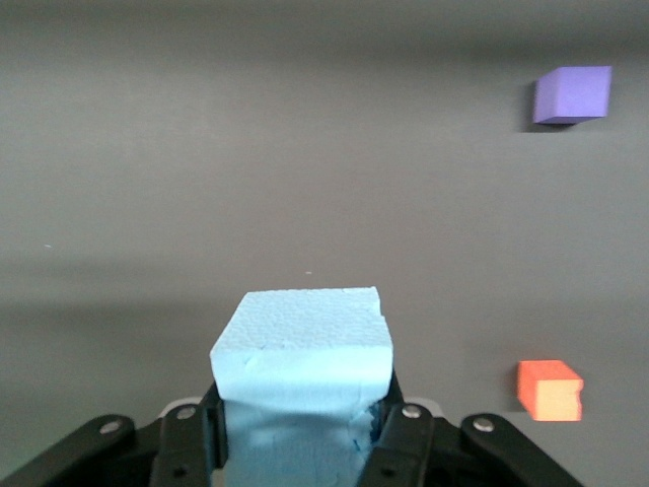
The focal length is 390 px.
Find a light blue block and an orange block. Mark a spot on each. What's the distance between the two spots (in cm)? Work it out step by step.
Light blue block: at (300, 357), depth ≈ 12.7 cm
Orange block: at (551, 386), depth ≈ 53.8 cm
Gap across the image ≈ 35.6 cm
Depth gap = 53.8 - 12.7 = 41.1 cm
Distance = √(gap across the image² + depth gap²) = √(35.6² + 41.1²) = 54.4 cm
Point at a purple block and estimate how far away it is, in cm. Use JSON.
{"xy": [573, 91], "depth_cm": 48.0}
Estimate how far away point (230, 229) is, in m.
0.60
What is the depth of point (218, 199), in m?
0.59
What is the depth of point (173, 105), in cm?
57.3
